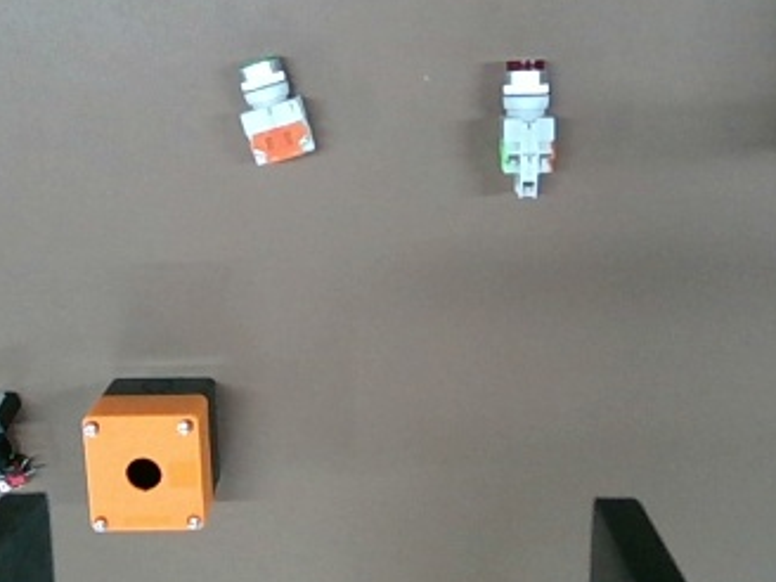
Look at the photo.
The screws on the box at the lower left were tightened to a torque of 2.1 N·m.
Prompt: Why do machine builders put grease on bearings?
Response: Grease reduces friction and wear between the moving parts.

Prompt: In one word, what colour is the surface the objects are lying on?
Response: Brown.

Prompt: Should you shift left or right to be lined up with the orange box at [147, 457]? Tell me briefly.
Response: The orange box at [147, 457]? left.

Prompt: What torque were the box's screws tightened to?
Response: The box's screws were tightened to 2.1 N·m.

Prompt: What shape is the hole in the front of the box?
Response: Round.

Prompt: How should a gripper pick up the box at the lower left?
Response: Grip it firmly by two opposite sides and lift it straight up.

